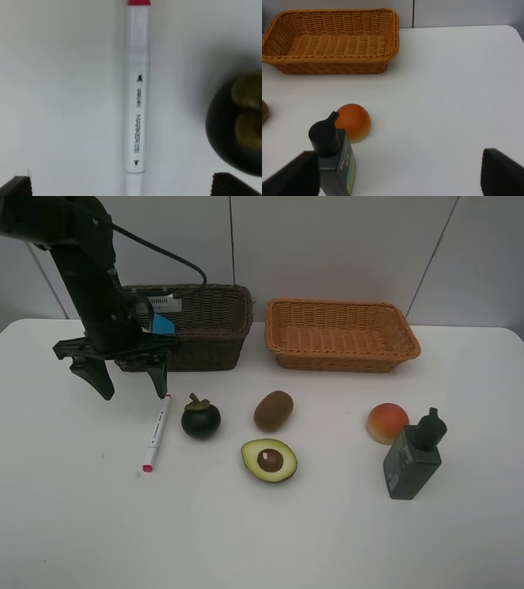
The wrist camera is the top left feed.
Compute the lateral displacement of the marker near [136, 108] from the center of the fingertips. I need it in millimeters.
right by 11 millimeters

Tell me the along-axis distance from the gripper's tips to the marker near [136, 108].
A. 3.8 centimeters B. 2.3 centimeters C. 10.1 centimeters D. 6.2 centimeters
D

